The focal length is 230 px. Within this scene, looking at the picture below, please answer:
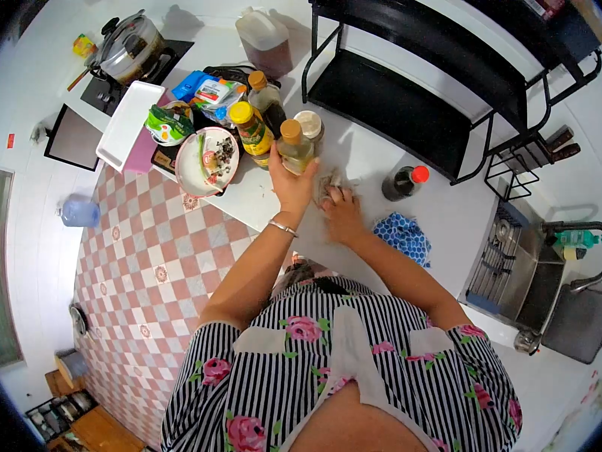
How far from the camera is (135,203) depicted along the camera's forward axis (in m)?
1.54

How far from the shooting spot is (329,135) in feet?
1.95

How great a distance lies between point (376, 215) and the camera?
0.60m

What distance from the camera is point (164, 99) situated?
1.714 feet

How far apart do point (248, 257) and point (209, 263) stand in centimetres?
123.3

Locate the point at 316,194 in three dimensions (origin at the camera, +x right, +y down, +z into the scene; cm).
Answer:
(3.8, -7.7, 56.6)

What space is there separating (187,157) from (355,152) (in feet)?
1.46

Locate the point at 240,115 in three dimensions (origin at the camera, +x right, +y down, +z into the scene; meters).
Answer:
(-0.100, -0.177, 0.335)

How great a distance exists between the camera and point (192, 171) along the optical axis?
1.738 ft

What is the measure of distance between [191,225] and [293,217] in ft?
4.22

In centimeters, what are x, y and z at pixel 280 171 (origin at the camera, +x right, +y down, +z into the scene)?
(-4.0, -10.3, 42.9)

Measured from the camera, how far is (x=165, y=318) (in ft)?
4.98

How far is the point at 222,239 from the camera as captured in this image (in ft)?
4.89

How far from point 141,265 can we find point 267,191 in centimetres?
160.7

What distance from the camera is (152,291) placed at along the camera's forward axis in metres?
1.49

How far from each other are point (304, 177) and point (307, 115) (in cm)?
14.0

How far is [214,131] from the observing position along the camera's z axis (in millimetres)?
523

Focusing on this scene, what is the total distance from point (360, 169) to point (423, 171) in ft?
0.70
